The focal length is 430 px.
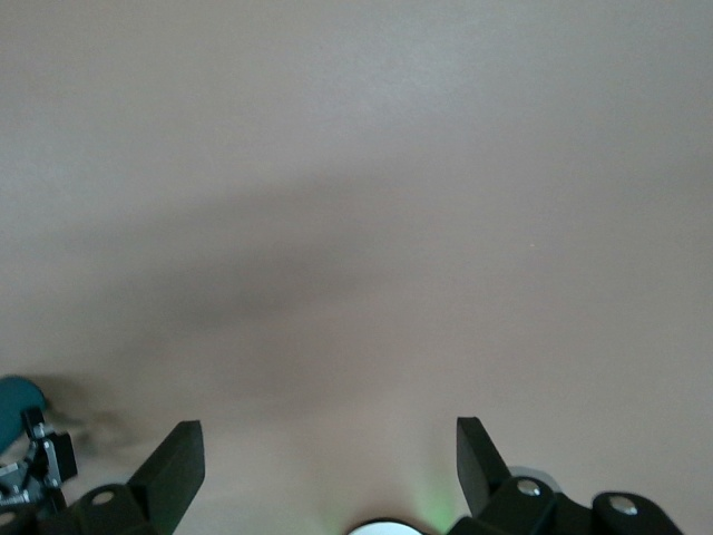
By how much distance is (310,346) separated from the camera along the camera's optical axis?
1.837ft

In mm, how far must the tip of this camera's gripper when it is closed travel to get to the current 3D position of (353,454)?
497

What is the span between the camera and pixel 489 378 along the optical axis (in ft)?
1.910

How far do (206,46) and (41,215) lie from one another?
276 mm

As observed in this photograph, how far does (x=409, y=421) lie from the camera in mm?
601

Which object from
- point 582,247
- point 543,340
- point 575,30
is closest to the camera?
point 575,30

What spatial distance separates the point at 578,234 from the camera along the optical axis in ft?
1.712

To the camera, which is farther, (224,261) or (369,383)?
(369,383)

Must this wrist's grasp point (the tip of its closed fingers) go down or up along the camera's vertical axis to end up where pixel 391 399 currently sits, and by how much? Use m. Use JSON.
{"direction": "down", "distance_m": 0.118}

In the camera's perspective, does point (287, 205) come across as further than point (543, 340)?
No

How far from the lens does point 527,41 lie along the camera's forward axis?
1.485 feet

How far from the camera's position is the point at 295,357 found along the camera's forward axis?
56.4 centimetres

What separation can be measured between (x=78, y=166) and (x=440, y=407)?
53.9cm

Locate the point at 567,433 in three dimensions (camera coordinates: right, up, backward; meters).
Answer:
(0.299, -0.235, -0.614)

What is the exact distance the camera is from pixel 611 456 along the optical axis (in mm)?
630

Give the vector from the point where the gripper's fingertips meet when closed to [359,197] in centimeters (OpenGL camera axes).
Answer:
(1.1, 14.2, -33.7)

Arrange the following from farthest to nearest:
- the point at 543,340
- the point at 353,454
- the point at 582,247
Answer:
the point at 353,454 > the point at 543,340 > the point at 582,247

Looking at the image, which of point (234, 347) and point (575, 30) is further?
point (234, 347)

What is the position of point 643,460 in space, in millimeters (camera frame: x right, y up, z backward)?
(421, -284, -633)

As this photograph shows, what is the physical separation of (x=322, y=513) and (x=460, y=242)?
0.458 metres

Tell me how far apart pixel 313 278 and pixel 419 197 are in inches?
6.28

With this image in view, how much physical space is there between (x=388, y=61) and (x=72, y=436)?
639 mm

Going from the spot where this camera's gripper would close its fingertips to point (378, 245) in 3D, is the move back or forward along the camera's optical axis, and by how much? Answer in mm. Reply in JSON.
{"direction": "forward", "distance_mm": 356}

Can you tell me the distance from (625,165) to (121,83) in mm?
569

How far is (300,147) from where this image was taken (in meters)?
0.481

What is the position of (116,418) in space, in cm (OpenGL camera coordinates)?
(-33.4, -20.5, -58.7)

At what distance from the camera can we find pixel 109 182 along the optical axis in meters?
0.488
